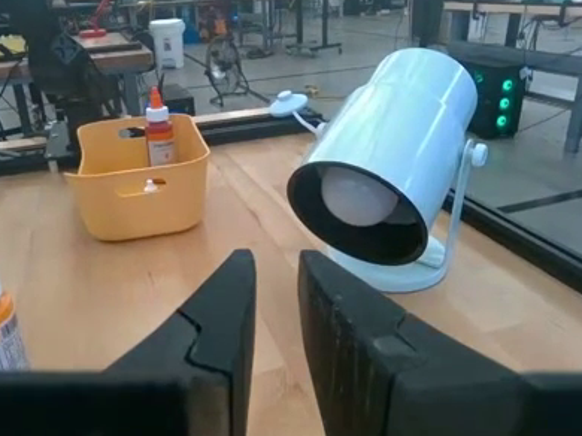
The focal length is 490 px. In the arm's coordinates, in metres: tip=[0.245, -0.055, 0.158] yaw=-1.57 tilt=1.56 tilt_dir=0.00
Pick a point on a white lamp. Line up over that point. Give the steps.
White lamp: pixel (388, 159)
Where the gripper would land: below the picture
Offset right in the picture ≈ 0.088 m
Offset up in the picture ≈ 0.215 m
Picture right, in the arm's axes = (cos(yaw), sin(yaw)) = (cos(-1.57), sin(-1.57)) = (0.001, -1.000)
Picture up, in the arm's axes = (-sin(yaw), cos(yaw)) = (1.000, 0.001)
Move = offset right × picture right + offset up × picture up = 0.088 × (0.001, -1.000) + 0.215 × (1.000, 0.001) = (0.215, -0.088) m
Target = tip + move = (0.245, -0.055) + (0.215, -0.088) = (0.460, -0.143) m
Distance to move = √(0.215² + (-0.088)²) = 0.232 m
Lined up to begin with (within 0.02 m)? 0.232 ≥ 0.02, so no
